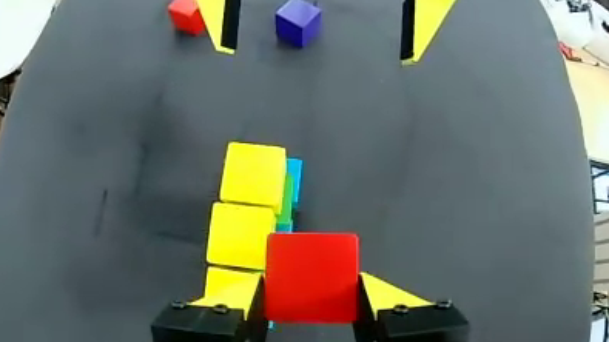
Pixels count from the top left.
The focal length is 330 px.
Suppose a depth-based mist overlay is applied to the picture. Which of the purple cube at <299, 17> or the yellow cube at <255, 170> would be hidden less by the mist? Answer: the yellow cube
If this photo were turned upside down, which would then appear lower in it: the red cube at <313, 267> or the yellow cube at <255, 170>? Answer: the yellow cube
